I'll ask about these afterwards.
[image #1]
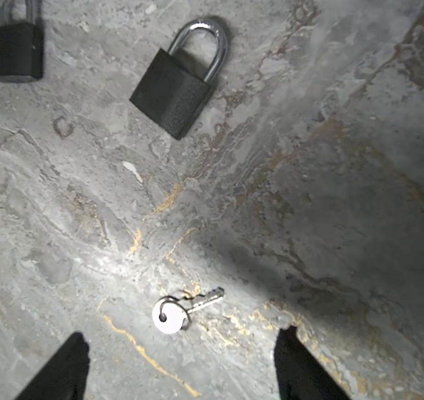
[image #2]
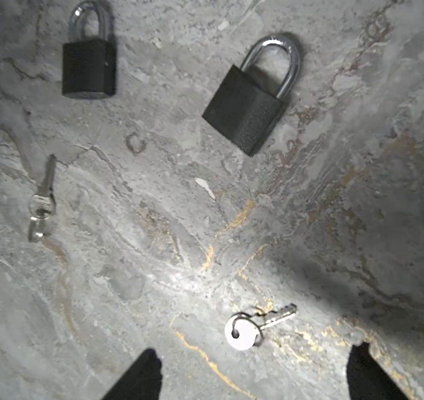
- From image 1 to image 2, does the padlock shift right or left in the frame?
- Right
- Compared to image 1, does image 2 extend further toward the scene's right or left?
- Left
